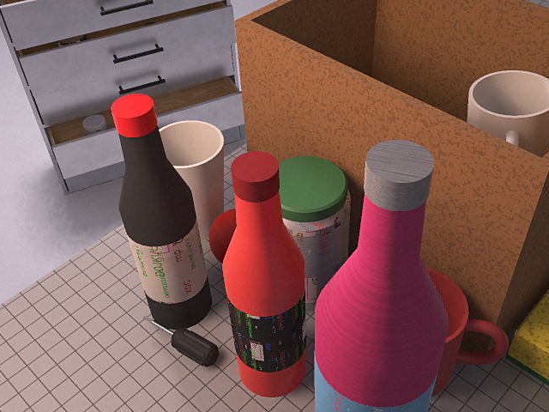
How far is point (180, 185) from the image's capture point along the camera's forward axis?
1.600 feet

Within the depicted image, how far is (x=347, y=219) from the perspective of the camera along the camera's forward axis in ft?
1.74

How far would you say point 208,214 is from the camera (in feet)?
2.07

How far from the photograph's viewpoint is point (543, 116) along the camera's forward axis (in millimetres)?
500

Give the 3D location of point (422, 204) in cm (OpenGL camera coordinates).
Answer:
(6.7, 0.1, -28.0)

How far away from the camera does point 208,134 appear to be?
24.69 inches

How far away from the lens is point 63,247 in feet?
5.88

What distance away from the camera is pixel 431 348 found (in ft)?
1.08

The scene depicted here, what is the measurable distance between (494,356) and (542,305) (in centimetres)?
6.9

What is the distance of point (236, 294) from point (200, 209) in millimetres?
200

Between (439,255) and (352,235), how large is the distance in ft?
0.33

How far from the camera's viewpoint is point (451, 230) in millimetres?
477

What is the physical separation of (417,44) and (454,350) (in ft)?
1.09

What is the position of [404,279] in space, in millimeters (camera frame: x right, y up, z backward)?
(65, -37, -307)

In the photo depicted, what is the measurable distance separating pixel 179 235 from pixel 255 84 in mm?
168

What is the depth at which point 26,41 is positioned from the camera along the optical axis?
5.100ft

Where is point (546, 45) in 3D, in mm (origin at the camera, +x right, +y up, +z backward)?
(243, 143, -547)

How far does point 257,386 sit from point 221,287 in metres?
0.12
